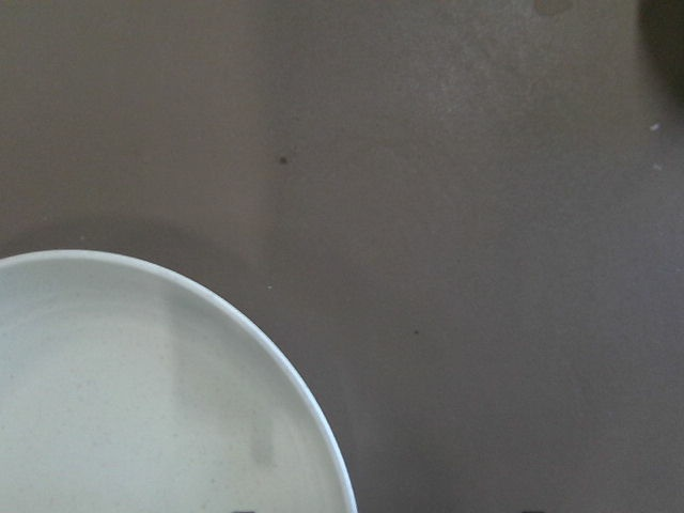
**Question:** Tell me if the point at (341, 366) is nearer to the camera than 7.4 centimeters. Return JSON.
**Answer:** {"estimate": false}

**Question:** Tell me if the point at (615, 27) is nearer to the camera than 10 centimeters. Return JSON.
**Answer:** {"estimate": false}

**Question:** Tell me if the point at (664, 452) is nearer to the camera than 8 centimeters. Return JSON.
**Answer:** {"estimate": false}

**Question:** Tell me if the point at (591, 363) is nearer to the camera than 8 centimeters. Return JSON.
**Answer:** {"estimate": false}

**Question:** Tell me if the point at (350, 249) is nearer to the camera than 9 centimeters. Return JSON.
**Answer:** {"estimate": false}

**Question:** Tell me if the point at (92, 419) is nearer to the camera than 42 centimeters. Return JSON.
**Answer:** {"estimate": true}

